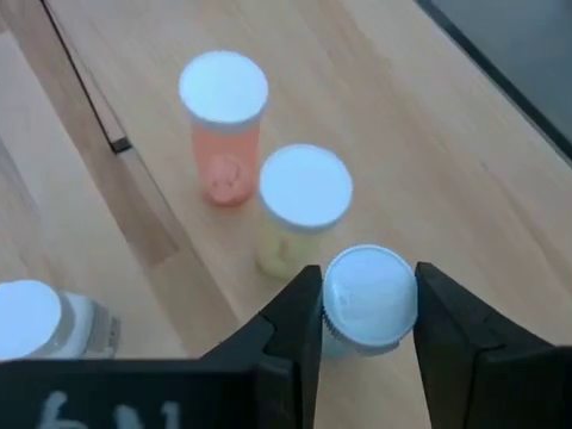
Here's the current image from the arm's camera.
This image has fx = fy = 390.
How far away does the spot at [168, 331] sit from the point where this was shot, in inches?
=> ~11.3 in
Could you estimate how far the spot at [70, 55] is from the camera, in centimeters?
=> ~38.6 cm
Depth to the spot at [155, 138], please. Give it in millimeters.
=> ~183 mm
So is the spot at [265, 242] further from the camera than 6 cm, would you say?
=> yep
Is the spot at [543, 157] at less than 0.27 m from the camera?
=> yep
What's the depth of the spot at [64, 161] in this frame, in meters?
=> ~0.338 m
